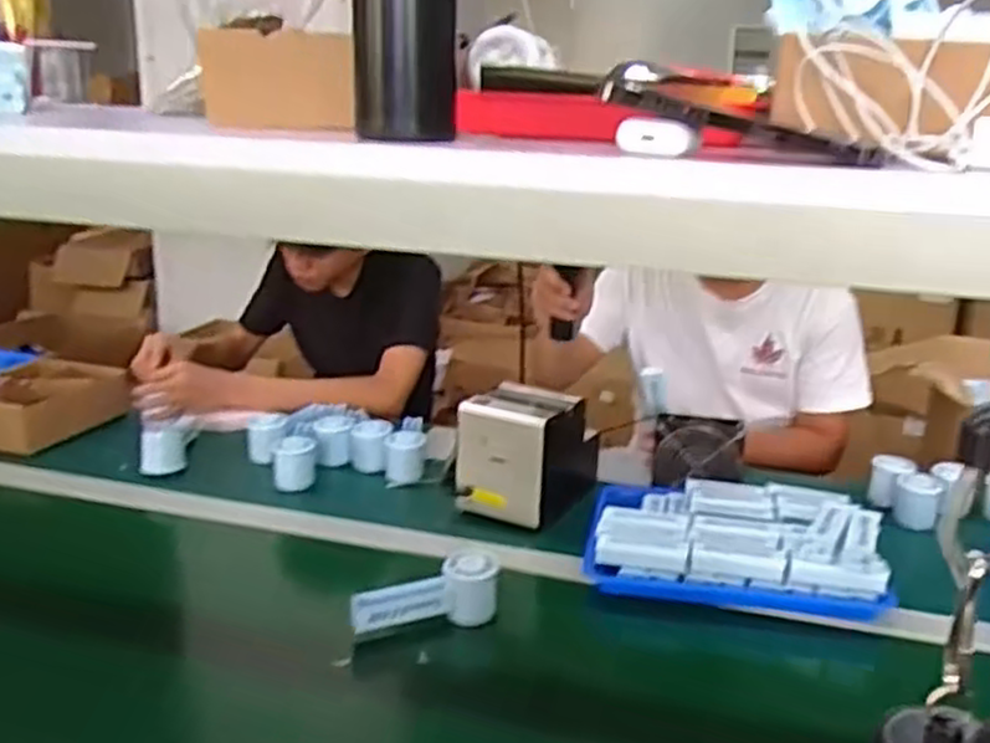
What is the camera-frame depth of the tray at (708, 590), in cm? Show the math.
Opposite edges: (581, 560), (896, 598)
Physical size across the view ≈ 38.0 cm
Size in the image = sqrt((896 - 581)^2 + (598 - 560)^2) = 317 px
Focal length ≈ 860 px
Distance = focal length * physical size / size in the image = 860 * 38.0 / 317 = 103.1 cm
